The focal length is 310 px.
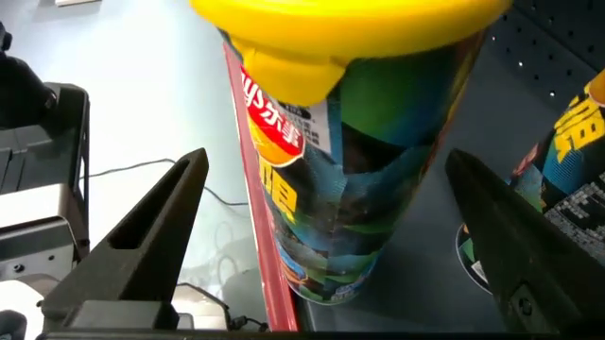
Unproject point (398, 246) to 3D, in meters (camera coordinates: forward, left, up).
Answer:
(0.238, -0.074, -0.057)

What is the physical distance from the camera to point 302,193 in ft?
0.330

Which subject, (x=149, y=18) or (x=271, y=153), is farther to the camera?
(x=149, y=18)

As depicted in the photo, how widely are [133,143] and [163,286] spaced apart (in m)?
1.577

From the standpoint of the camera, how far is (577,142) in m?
0.135

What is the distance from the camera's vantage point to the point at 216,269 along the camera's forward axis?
3.715 ft

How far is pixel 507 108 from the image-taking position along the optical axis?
1.044 ft

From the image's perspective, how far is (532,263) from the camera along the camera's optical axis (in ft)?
0.249

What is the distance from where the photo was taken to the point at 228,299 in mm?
1074

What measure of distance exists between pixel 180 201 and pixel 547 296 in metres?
0.100

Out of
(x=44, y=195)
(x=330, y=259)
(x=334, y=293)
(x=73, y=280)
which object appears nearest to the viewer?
(x=73, y=280)

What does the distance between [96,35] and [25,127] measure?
1922 mm

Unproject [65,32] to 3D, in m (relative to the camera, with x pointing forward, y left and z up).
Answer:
(2.006, 1.507, 0.896)

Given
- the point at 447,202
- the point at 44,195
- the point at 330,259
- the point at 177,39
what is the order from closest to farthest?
the point at 330,259, the point at 447,202, the point at 44,195, the point at 177,39

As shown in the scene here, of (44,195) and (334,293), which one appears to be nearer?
(334,293)

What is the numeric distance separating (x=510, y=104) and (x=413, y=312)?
0.798ft

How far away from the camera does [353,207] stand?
9.4 cm

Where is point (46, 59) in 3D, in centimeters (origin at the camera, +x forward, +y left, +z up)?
(186.6, 151.2, 67.5)

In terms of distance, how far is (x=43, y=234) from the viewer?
38.8 centimetres

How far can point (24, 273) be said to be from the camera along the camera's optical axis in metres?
0.373

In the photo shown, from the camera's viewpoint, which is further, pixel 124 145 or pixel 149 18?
pixel 149 18

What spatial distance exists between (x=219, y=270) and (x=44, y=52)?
1837 millimetres

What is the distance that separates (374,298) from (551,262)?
15.7 cm
